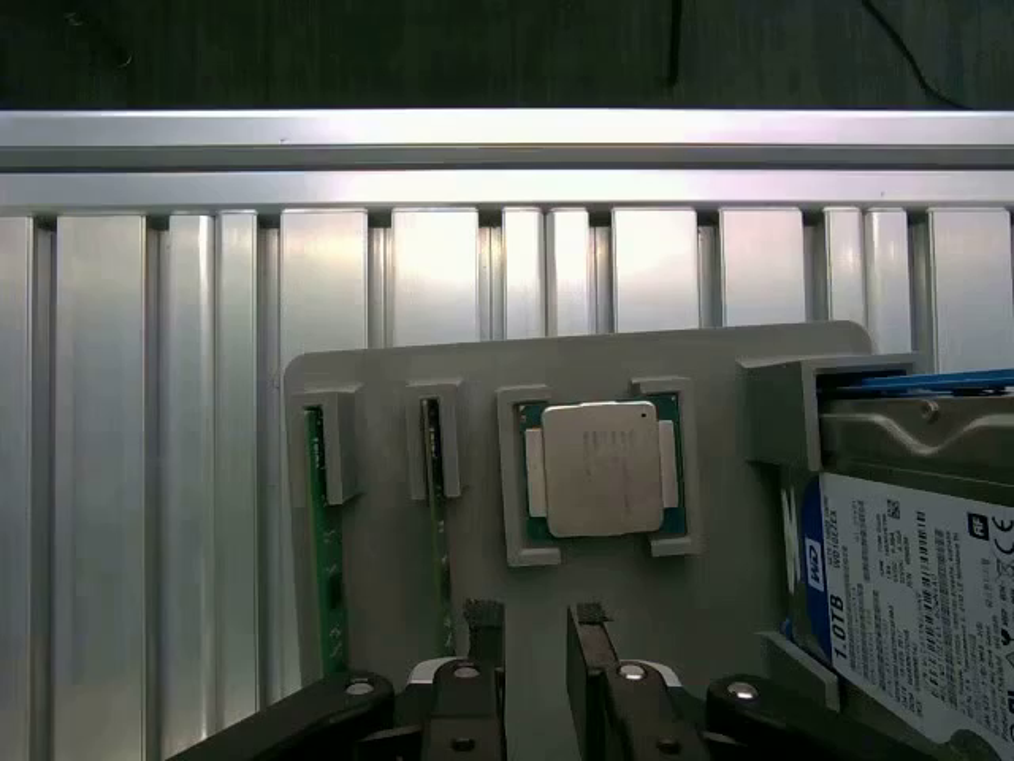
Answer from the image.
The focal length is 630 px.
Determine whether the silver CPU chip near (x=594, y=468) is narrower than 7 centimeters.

yes

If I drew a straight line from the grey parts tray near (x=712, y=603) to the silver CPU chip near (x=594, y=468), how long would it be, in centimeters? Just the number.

6.6

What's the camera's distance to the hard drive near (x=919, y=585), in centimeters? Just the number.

14.4

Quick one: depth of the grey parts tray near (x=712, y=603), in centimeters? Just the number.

21.5

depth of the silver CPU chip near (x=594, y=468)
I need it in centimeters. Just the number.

20.1

